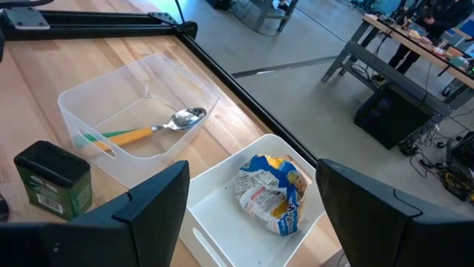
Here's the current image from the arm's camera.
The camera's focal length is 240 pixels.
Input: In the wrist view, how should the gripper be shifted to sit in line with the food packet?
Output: Right 3.3 cm; down 11.1 cm
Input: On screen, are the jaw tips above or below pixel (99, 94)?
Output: Below
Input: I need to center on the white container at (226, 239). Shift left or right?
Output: Left
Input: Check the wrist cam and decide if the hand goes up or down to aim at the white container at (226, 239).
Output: Down
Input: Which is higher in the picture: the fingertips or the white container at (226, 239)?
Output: The fingertips
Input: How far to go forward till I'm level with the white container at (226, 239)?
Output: 15.5 cm
